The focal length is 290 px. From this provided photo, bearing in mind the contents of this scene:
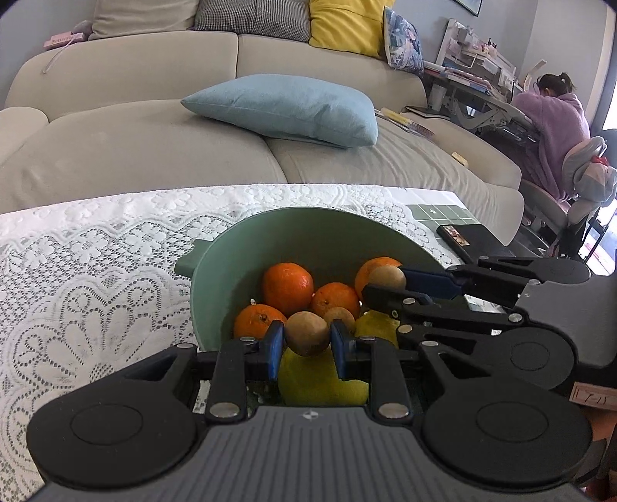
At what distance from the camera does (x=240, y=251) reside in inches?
8.52

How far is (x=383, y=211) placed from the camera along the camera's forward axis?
0.454 meters

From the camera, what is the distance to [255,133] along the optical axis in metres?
0.627

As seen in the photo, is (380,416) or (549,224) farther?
(549,224)

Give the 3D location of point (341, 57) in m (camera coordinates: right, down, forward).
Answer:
(0.136, -0.867, 1.019)

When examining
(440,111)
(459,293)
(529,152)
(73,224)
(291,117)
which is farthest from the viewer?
(440,111)

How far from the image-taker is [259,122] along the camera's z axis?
577 millimetres

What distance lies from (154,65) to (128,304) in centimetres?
97.4

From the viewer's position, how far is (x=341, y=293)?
237 millimetres

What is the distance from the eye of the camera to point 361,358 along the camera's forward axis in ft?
0.330

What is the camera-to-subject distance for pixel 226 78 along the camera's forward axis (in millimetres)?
881

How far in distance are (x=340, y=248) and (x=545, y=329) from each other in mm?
191

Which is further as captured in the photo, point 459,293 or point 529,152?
point 529,152

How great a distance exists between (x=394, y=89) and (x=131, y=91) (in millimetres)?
1151

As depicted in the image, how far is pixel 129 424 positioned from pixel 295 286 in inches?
7.27

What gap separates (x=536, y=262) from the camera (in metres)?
0.145

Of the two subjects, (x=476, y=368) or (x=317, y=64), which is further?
(x=317, y=64)

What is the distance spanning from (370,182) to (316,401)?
0.507 metres

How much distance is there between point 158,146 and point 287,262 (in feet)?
1.356

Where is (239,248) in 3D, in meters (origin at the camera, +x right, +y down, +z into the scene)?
(-0.054, -0.008, 0.213)

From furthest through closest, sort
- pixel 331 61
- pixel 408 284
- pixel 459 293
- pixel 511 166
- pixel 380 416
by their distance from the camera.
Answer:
pixel 331 61
pixel 511 166
pixel 408 284
pixel 459 293
pixel 380 416

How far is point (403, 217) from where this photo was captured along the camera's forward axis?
45.4cm

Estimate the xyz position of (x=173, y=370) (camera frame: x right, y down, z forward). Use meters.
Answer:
(-0.042, 0.034, 0.076)
